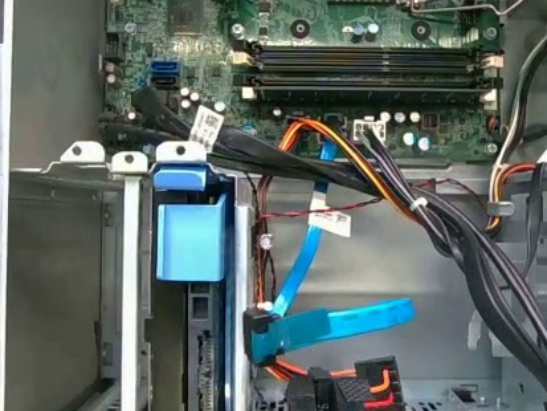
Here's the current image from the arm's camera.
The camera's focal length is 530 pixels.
Operator: Am I right that the spot at pixel (13, 316) is closer to the camera than the spot at pixel (114, 393), or not? (Y/N)
Robot: Y.
Operator: Let me check the distance from the spot at pixel (114, 393) to the spot at pixel (150, 77). In mm, please.
Robot: Around 184 millimeters.
Operator: Check which of the spot at pixel (127, 157) and the spot at pixel (150, 77) is farther from the camera.
Robot: The spot at pixel (150, 77).
Operator: What's the distance to the spot at pixel (337, 354) from the camera position, in mm?
Robot: Around 336 millimeters.
Operator: If you measured straight from the spot at pixel (337, 354) to the spot at pixel (127, 157) with a ruler, what would you get, in mm?
Robot: Around 210 millimeters.
Operator: Quick one: depth of the spot at pixel (441, 401), in mm?
Robot: Around 319 millimeters.
